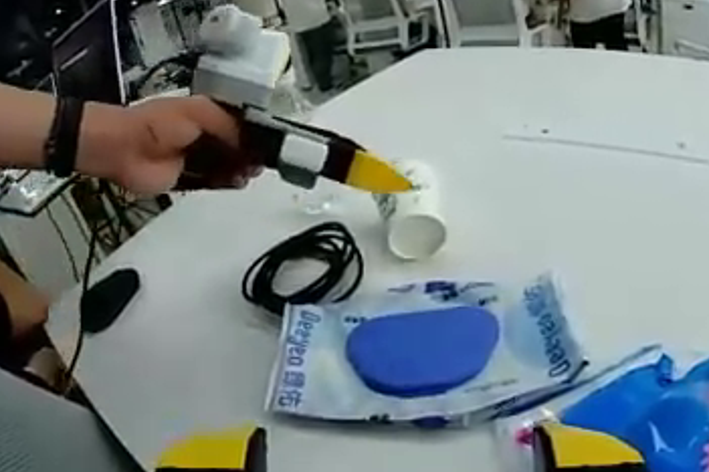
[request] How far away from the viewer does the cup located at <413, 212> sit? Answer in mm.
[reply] 357
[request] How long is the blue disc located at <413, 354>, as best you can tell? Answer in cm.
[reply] 10.2
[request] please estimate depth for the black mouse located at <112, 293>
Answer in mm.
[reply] 432
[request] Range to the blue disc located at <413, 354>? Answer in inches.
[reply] 11.3
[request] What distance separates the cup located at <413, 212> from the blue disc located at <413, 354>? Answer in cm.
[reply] 12.4
